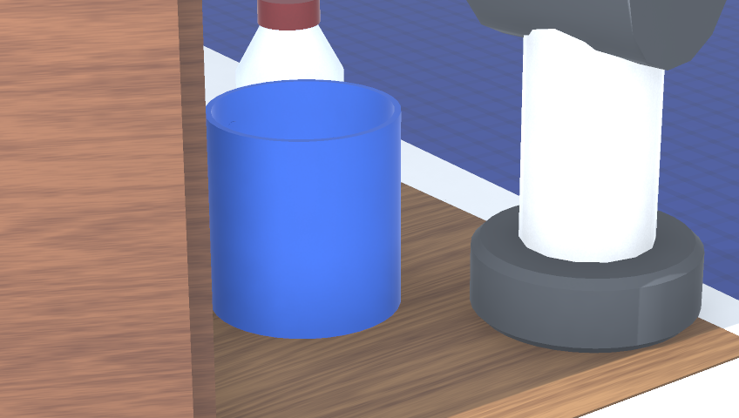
How far from the camera would you say the mug at pixel 304,207 is (cm)? Digits only.
Answer: 88
How far would I have to move to get from the mug at pixel 304,207 to point 695,372 in a straight line (cm)? Digits only.
Answer: 18
What distance separates point 686,273 from the camera (cm)? Digits only.
Answer: 89
